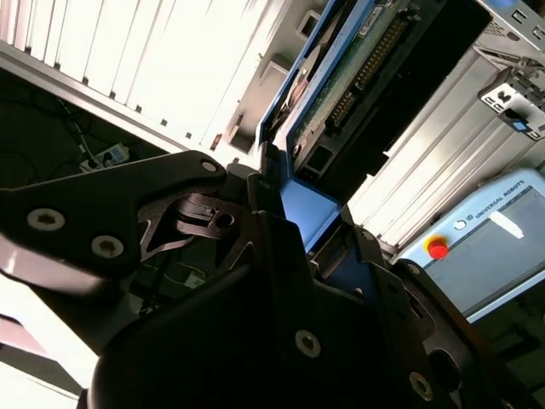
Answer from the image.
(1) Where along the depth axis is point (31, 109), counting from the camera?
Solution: about 52.1 in
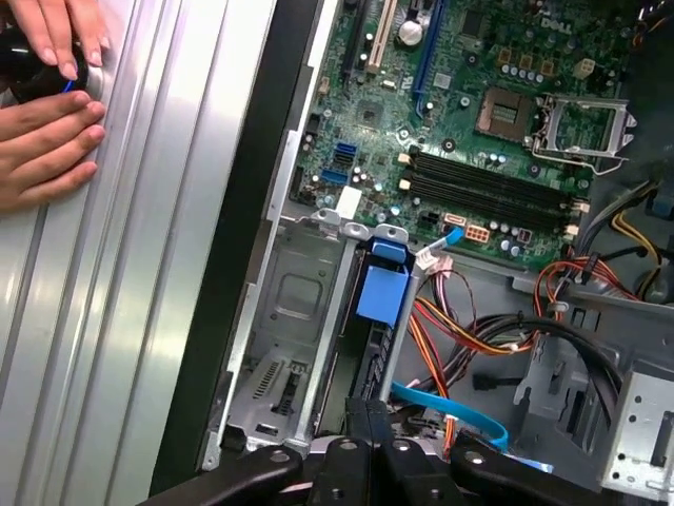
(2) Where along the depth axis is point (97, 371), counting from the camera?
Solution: about 14.6 in
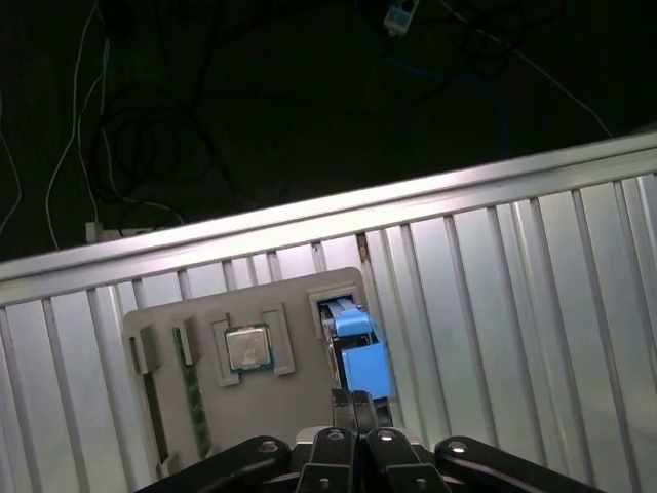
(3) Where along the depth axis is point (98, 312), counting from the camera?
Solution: about 13.8 in
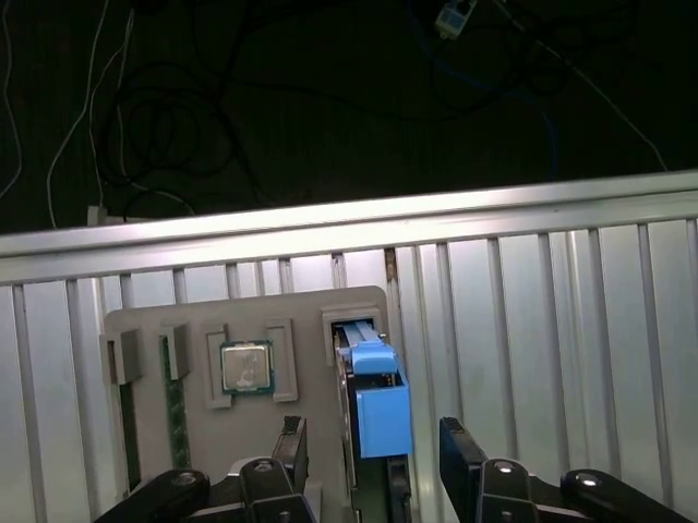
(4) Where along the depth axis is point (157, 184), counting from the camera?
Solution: about 44.9 in
